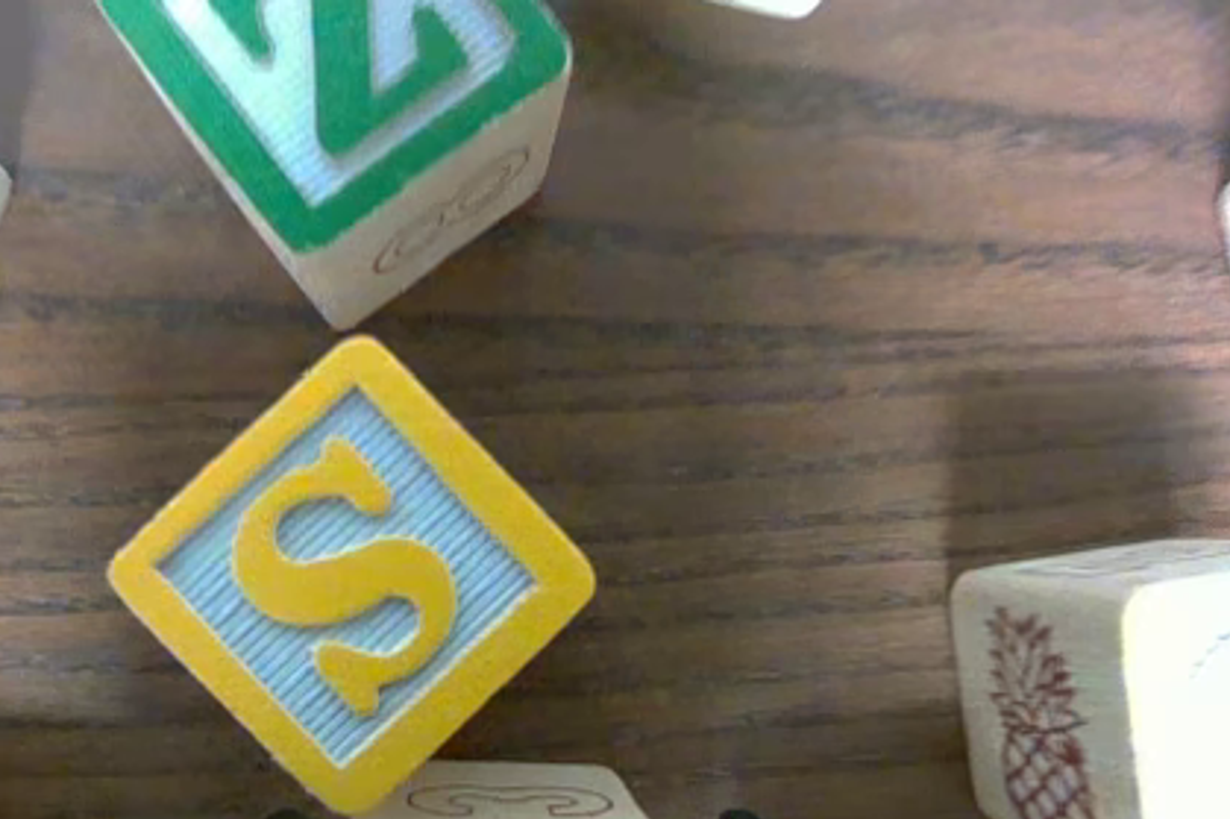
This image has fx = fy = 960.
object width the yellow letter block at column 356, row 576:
1.2 in
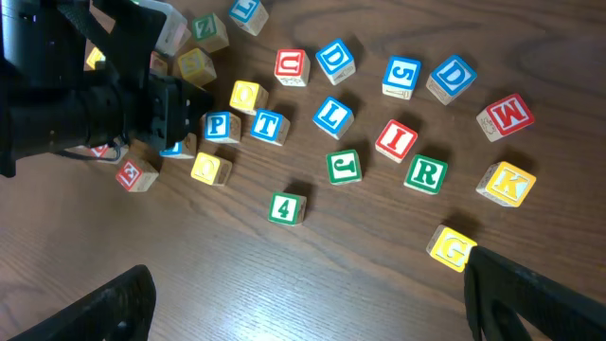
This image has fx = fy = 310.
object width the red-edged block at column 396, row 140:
1.1 in
